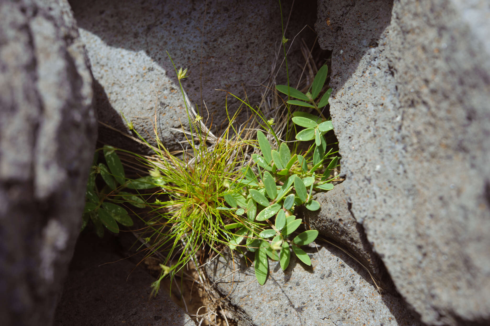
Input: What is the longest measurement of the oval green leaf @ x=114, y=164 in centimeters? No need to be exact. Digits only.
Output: 4
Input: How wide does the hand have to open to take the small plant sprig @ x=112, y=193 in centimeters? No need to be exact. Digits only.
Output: 6
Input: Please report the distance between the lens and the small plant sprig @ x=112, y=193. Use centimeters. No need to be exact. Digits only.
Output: 33
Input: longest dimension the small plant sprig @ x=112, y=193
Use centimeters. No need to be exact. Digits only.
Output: 9
